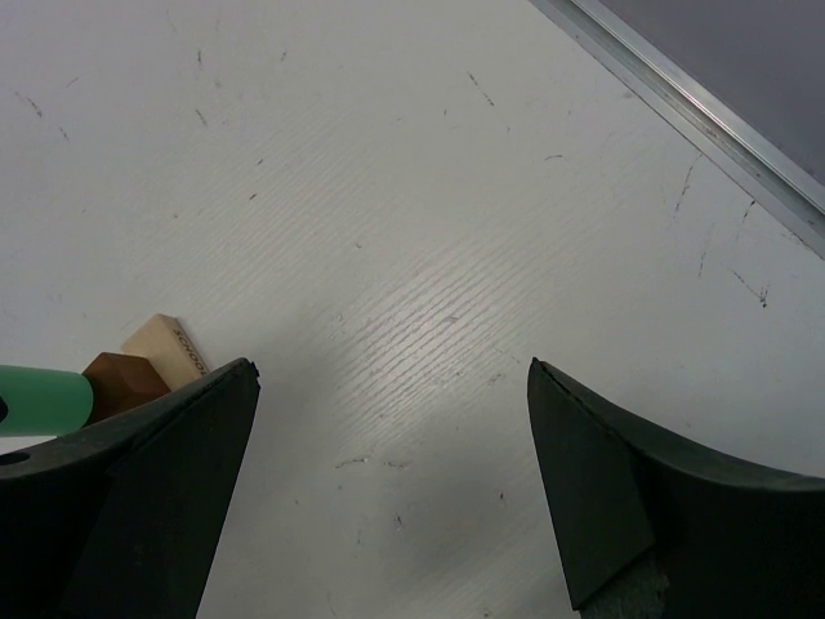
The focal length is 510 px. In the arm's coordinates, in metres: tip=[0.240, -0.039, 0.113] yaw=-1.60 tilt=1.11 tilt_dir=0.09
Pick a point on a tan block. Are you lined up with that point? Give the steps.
Tan block: at (165, 343)
Going straight down, the gripper lands at: (448, 393)
Error right in the picture ≈ -0.152 m
Error up in the picture ≈ 0.027 m
Picture right, in the arm's axes = (cos(yaw), sin(yaw)) = (cos(-1.60), sin(-1.60)) = (-0.029, -1.000)
Picture up, in the arm's axes = (-sin(yaw), cos(yaw)) = (1.000, -0.029)
Move = error right × picture right + error up × picture up = -0.152 × (-0.029, -1.000) + 0.027 × (1.000, -0.029) = (0.031, 0.151) m
Target = tip + move = (0.240, -0.039) + (0.031, 0.151) = (0.271, 0.112) m
Distance to move = √(0.031² + 0.151²) = 0.154 m
Lined up (within 0.02 m)? 0.154 ≥ 0.02, so no
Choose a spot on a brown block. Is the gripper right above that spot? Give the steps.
Brown block: at (126, 381)
Going straight down, the gripper lands at: (448, 393)
Error right in the picture ≈ -0.148 m
Error up in the picture ≈ 0.004 m
Picture right, in the arm's axes = (cos(yaw), sin(yaw)) = (cos(-1.60), sin(-1.60)) = (-0.029, -1.000)
Picture up, in the arm's axes = (-sin(yaw), cos(yaw)) = (1.000, -0.029)
Move = error right × picture right + error up × picture up = -0.148 × (-0.029, -1.000) + 0.004 × (1.000, -0.029) = (0.008, 0.148) m
Target = tip + move = (0.240, -0.039) + (0.008, 0.148) = (0.248, 0.109) m
Distance to move = √(0.008² + 0.148²) = 0.148 m
Lined up (within 0.02 m)? 0.148 ≥ 0.02, so no
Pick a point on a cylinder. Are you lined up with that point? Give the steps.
Cylinder: at (45, 397)
Going straight down, the gripper lands at: (448, 393)
Error right in the picture ≈ -0.157 m
Error up in the picture ≈ -0.006 m
Picture right, in the arm's axes = (cos(yaw), sin(yaw)) = (cos(-1.60), sin(-1.60)) = (-0.029, -1.000)
Picture up, in the arm's axes = (-sin(yaw), cos(yaw)) = (1.000, -0.029)
Move = error right × picture right + error up × picture up = -0.157 × (-0.029, -1.000) + (-0.006) × (1.000, -0.029) = (-0.001, 0.157) m
Target = tip + move = (0.240, -0.039) + (-0.001, 0.157) = (0.239, 0.118) m
Distance to move = √((-0.001)² + 0.157²) = 0.157 m
Lined up (within 0.02 m)? 0.157 ≥ 0.02, so no
